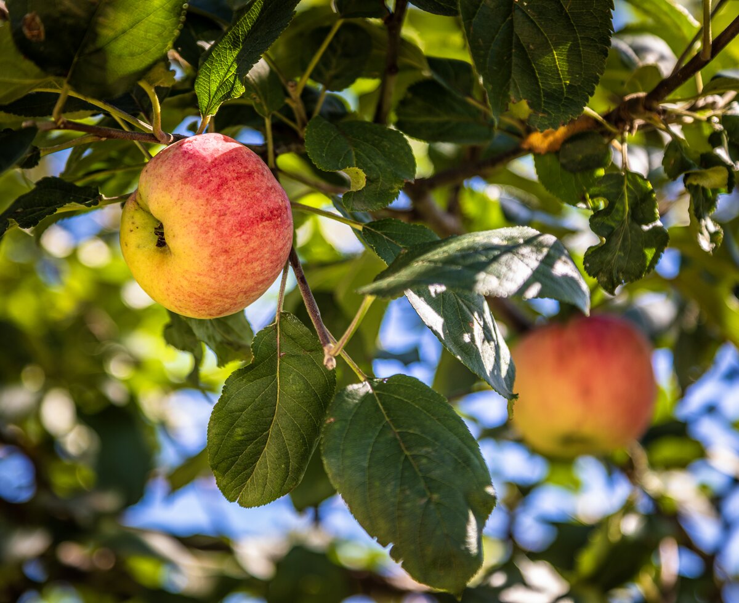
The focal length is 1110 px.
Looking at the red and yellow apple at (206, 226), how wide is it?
About 67 mm across.

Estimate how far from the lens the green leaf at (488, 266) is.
Roughly 375 mm.

